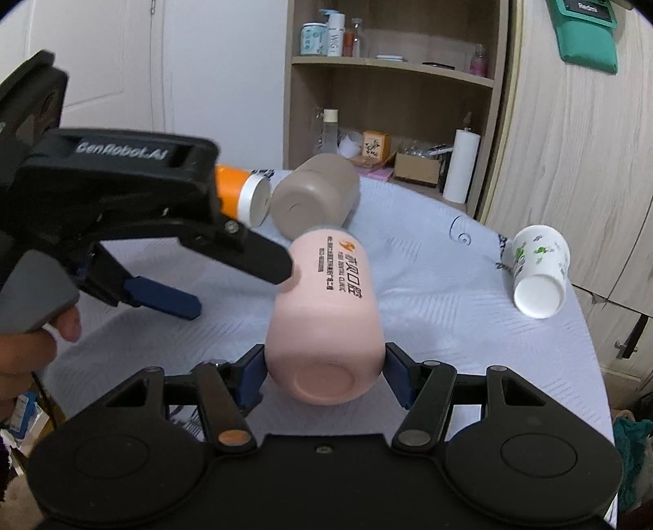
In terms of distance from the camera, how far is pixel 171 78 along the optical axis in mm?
1057

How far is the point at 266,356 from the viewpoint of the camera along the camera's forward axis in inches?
4.90

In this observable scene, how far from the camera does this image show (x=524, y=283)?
8.98 inches

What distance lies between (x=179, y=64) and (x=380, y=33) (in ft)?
3.076

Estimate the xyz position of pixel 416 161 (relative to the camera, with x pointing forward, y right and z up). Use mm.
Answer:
(709, 240, 309)

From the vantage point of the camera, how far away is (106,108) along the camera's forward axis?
2.791 feet

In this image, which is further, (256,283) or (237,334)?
(256,283)

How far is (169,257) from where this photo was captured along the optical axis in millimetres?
272

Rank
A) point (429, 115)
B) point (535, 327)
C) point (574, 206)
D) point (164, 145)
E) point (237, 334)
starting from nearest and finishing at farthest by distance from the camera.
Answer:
1. point (164, 145)
2. point (237, 334)
3. point (535, 327)
4. point (574, 206)
5. point (429, 115)

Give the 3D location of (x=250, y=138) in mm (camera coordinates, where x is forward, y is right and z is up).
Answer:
(1133, -297, 596)

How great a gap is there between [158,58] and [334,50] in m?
0.981

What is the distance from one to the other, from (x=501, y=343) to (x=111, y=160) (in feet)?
0.860

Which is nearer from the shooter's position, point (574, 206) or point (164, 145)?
point (164, 145)

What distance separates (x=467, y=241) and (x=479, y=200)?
0.351m

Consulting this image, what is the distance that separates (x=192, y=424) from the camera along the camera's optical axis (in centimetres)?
13.9

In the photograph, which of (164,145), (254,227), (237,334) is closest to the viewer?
(164,145)

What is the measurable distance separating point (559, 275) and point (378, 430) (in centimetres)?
20.8

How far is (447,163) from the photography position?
671mm

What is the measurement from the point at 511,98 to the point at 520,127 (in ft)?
0.194

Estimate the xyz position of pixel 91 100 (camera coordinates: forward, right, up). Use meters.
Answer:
(0.765, -0.911, 0.714)

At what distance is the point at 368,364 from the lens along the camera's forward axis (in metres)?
0.117

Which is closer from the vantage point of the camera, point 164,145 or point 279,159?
point 164,145

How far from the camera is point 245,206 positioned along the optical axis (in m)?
0.294
